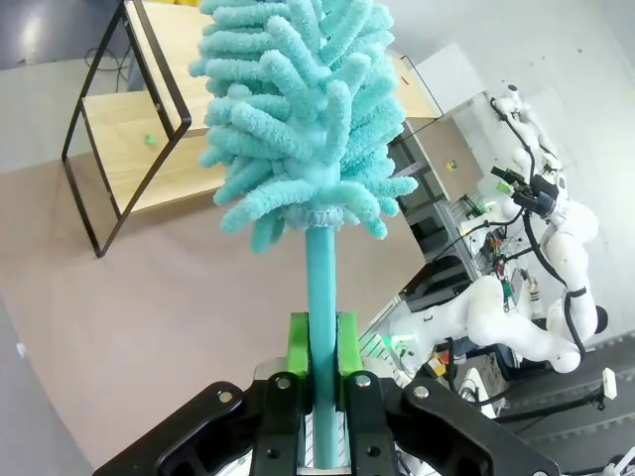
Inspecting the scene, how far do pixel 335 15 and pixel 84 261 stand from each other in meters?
0.560

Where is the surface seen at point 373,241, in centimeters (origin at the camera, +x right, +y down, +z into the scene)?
(17.0, -0.6, 108.9)

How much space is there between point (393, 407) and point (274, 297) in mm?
662

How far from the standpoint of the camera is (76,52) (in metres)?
1.337

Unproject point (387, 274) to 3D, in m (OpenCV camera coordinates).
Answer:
(0.212, 0.094, 1.081)

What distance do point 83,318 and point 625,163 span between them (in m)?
3.919

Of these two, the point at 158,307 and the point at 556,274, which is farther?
the point at 556,274

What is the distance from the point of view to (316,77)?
9.7 cm

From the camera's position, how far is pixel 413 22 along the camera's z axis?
2.764 meters

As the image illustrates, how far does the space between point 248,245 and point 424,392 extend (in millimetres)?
676

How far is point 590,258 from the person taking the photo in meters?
2.956

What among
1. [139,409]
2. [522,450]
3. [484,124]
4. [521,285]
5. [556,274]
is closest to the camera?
[522,450]

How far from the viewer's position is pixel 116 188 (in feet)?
1.379

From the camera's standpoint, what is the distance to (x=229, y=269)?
2.287ft

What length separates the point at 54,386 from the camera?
1.285 feet

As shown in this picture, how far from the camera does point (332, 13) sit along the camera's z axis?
0.319ft

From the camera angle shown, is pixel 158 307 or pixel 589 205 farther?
pixel 589 205

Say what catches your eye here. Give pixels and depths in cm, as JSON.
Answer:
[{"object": "teal duster", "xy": [297, 109], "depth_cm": 9.7}]
